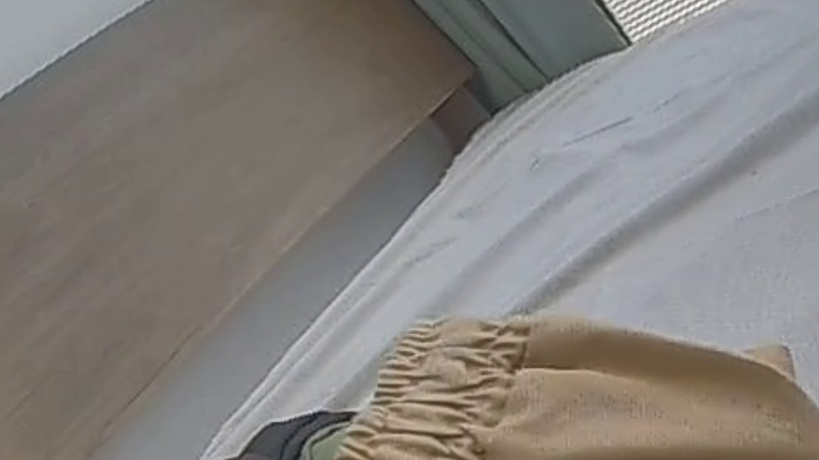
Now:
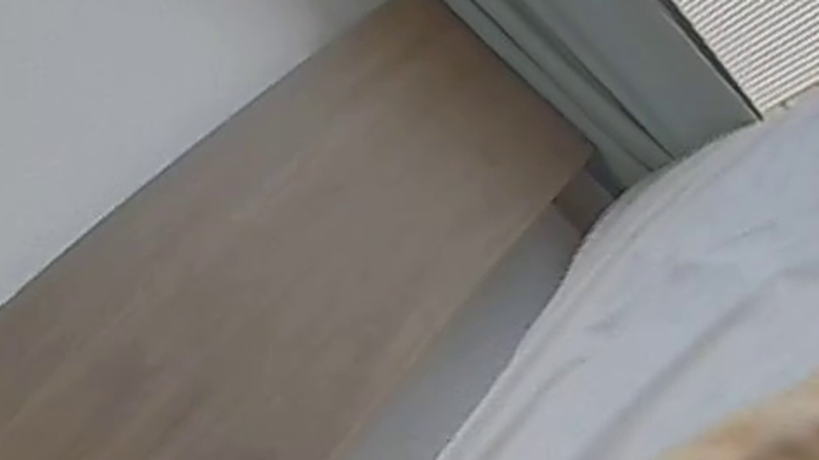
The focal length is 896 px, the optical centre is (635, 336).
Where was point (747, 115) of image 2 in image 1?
[620, 42]
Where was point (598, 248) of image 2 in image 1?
[470, 155]
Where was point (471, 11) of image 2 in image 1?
out of view
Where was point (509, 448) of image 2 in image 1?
[375, 314]
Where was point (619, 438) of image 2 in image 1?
[470, 288]
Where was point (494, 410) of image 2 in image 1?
[365, 289]
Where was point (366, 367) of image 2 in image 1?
[248, 248]
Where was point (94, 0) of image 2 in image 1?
out of view
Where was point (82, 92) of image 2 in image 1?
out of view
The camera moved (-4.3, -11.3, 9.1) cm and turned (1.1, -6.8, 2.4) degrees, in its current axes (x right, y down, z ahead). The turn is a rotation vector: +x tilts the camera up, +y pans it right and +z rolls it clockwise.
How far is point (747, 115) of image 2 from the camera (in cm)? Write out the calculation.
Same point in image 1: (620, 42)
Lens distortion: small
Corrected for the turn = (620, 42) rotated by (-1.1, 6.8, -2.4) degrees = (714, 58)
Shift in y = 58 - 115 = -57 px
Pixels from centre = 58 - 336 = -278 px
Depth = (focal length · move down - pixels from centre · move ahead) / shift = (896 · (-11.3) - (-278) · 9.1) / (-57) = (-10124.8 - (-2529.8)) / (-57) = -7595 / (-57) = 133.2 cm
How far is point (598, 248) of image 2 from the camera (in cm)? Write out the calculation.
Same point in image 1: (470, 155)
Lens distortion: small
Corrected for the turn = (470, 155) rotated by (-1.1, 6.8, -2.4) degrees = (572, 180)
Shift in y = 180 - 248 = -68 px
Pixels from centre = 180 - 336 = -156 px
Depth = (focal length · move down - pixels from centre · move ahead) / shift = (896 · (-11.3) - (-156) · 9.1) / (-68) = (-10124.8 - (-1419.6)) / (-68) = -8705.2 / (-68) = 128.0 cm
